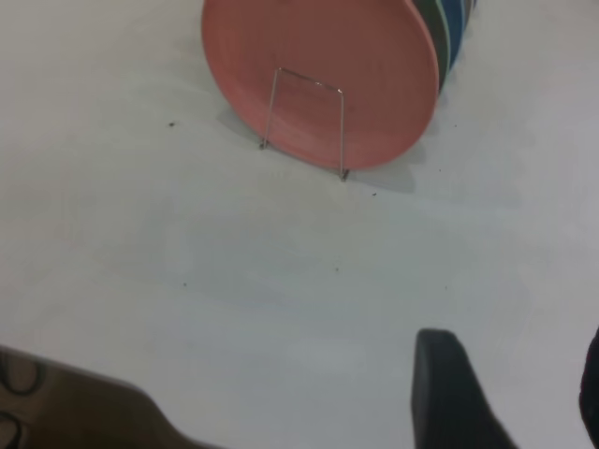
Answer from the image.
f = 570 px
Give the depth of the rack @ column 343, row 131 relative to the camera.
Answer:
Estimated at 50 cm.
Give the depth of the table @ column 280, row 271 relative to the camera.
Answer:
Estimated at 47 cm.
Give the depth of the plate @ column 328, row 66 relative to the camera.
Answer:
Estimated at 47 cm.
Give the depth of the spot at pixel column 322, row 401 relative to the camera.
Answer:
Estimated at 42 cm.
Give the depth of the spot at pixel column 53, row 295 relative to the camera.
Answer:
Estimated at 45 cm.
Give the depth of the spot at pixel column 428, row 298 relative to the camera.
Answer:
Estimated at 46 cm.
